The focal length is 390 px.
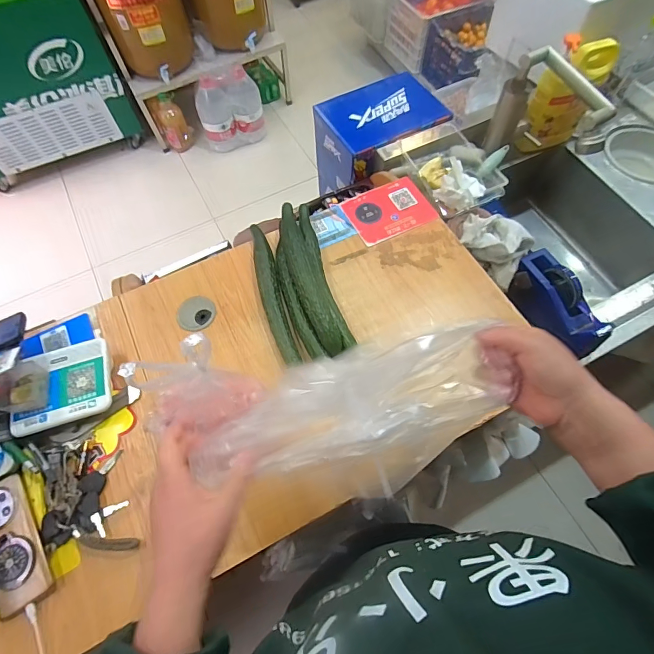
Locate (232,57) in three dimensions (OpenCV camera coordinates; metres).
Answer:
(-0.464, -1.329, 1.905)

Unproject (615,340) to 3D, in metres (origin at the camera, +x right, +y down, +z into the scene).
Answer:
(0.563, 0.027, 0.754)

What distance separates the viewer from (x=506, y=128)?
85.0 centimetres

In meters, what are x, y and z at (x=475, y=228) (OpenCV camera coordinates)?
(0.270, -0.178, 0.702)

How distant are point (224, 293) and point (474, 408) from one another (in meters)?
0.460

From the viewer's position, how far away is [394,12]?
6.348 feet

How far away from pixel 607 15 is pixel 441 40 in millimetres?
1183

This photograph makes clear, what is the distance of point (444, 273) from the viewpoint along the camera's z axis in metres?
0.692

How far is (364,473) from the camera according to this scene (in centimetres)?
39.3

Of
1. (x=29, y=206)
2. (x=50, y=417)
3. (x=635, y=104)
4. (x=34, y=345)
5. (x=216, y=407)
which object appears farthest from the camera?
(x=29, y=206)

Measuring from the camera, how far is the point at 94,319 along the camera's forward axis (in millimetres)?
657

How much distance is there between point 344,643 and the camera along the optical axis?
0.819 ft

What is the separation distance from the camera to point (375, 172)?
88.0 centimetres

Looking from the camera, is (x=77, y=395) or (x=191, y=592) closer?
(x=191, y=592)

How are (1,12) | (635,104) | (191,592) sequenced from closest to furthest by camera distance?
(191,592)
(635,104)
(1,12)

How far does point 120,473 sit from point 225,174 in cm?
173.6

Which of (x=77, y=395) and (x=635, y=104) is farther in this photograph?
(x=635, y=104)

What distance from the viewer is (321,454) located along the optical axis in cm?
38.8

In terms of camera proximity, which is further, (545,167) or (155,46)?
(155,46)

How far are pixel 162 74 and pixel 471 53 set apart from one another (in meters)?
1.372

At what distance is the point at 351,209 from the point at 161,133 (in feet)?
5.481

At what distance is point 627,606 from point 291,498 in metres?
0.392

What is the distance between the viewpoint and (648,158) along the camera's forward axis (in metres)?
0.985
